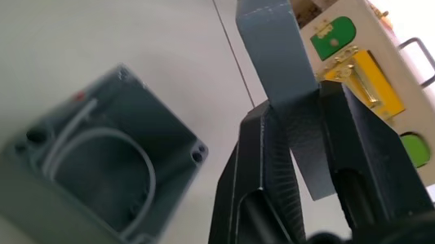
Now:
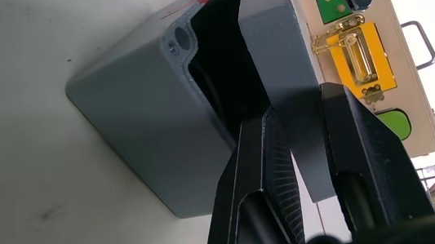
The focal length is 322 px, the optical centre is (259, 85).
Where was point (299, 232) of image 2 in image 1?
on the gripper
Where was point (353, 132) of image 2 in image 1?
on the gripper
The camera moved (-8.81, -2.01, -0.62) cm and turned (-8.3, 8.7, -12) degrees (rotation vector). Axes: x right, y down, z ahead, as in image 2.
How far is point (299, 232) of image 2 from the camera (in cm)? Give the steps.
Same point in image 1: it moves with the camera, so can't triangulate
Depth ≈ 7.3 cm
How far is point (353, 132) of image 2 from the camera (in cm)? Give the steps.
Same point in image 1: it moves with the camera, so can't triangulate
Depth ≈ 6.7 cm
